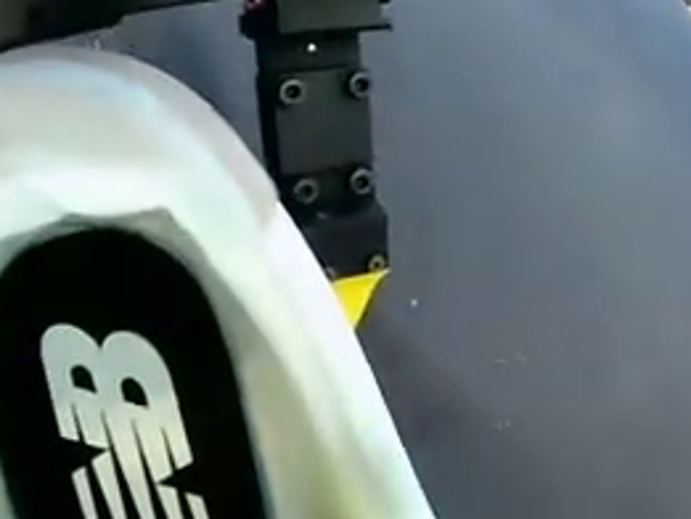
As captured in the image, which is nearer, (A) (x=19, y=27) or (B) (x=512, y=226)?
(A) (x=19, y=27)

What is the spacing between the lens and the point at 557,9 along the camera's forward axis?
0.814 feet

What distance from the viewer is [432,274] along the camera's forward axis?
0.618 feet

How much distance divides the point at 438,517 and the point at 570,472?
5.6 cm

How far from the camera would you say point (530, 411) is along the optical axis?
0.185 metres

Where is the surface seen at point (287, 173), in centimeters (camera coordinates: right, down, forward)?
(-1.1, -1.7, 10.8)

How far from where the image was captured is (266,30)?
0.319 ft

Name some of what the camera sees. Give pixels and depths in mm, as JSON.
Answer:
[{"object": "black insole", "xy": [107, 440], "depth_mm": 113}]

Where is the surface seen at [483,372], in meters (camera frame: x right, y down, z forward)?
(0.047, 0.037, 0.184)

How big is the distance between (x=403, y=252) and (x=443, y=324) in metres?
0.027

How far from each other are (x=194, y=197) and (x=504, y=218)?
153mm

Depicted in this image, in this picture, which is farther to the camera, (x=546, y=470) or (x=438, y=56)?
(x=438, y=56)

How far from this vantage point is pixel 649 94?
0.827 feet

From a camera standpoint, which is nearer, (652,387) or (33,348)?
(33,348)

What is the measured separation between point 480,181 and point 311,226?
11.2cm

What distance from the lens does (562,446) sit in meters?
0.186

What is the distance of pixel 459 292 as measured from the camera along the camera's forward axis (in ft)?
0.620

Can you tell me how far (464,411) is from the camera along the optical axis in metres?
0.178
